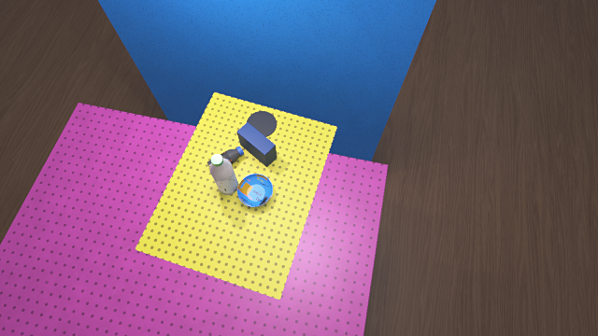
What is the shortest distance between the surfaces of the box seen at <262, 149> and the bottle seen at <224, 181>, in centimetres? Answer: 9.1
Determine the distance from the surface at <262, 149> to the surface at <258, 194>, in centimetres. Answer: 13.9
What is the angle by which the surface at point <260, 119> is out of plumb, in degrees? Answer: 90
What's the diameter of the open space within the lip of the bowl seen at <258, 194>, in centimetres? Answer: 10.2
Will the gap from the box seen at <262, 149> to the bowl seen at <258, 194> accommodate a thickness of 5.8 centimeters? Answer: nope
